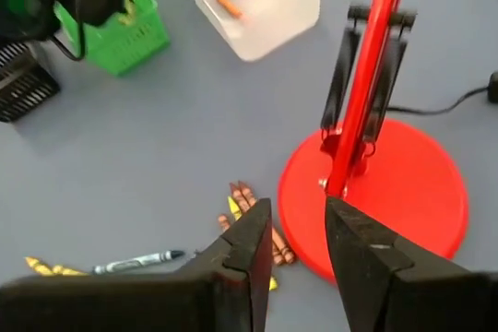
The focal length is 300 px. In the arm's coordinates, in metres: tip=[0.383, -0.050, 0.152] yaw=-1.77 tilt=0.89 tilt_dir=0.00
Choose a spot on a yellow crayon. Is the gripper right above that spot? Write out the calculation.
Yellow crayon: at (36, 264)
Spot straight below the gripper: (326, 282)
Error right in the picture ~ -0.285 m
Error up in the picture ~ 0.023 m
Picture right, in the arm's axes = (cos(yaw), sin(yaw)) = (cos(-1.77), sin(-1.77)) = (-0.198, -0.980)
Picture up, in the arm's axes = (-sin(yaw), cos(yaw)) = (0.980, -0.198)
Move = error right * picture right + error up * picture up = -0.285 * (-0.198, -0.980) + 0.023 * (0.980, -0.198) = (0.079, 0.275) m
Target = tip + move = (0.383, -0.050) + (0.079, 0.275) = (0.462, 0.225) m
Length of the move = sqrt(0.079**2 + 0.275**2) = 0.286 m
Lined up (within 0.02 m)? 0.286 >= 0.02, so no
